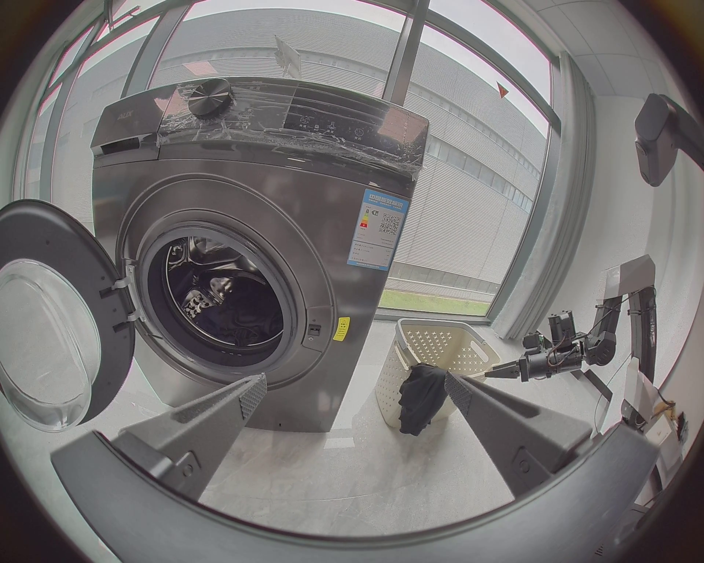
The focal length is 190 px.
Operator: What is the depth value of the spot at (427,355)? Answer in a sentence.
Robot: It's about 76.7 cm away.
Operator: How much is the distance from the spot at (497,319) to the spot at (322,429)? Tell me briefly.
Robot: Close to 162.9 cm.
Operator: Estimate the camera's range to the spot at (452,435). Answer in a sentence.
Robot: The camera is 57.3 cm from the spot at (452,435).
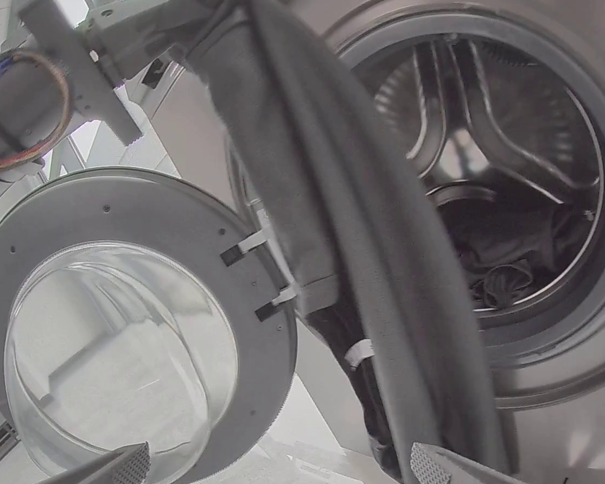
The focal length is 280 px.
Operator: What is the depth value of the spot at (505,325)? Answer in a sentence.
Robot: It's about 27.1 cm away.
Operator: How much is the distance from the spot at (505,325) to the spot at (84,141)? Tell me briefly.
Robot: Close to 274.2 cm.
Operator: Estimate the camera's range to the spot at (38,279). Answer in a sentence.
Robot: The camera is 23.6 cm from the spot at (38,279).
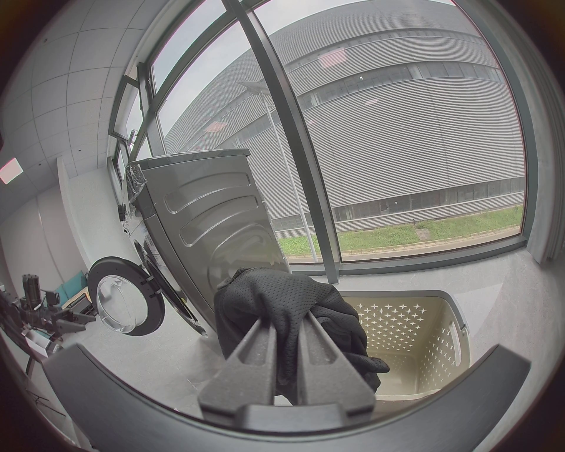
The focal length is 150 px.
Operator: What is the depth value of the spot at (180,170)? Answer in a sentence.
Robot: It's about 30.7 cm away.
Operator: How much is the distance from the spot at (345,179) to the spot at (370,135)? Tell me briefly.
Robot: Close to 25.5 cm.
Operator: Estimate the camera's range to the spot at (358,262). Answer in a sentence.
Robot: The camera is 89.6 cm from the spot at (358,262).
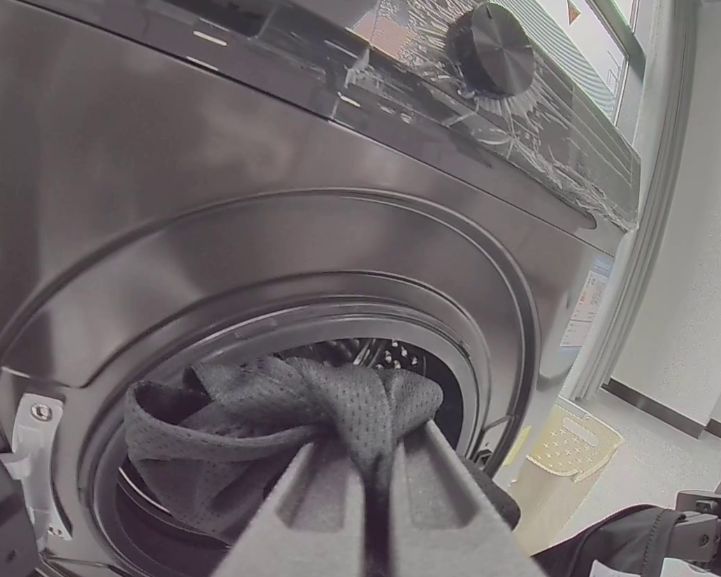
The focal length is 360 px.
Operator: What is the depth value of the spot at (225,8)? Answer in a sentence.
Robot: It's about 11.7 cm away.
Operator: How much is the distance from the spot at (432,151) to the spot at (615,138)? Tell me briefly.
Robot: Close to 24.0 cm.
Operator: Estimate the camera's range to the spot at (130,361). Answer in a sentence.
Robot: The camera is 17.2 cm from the spot at (130,361).
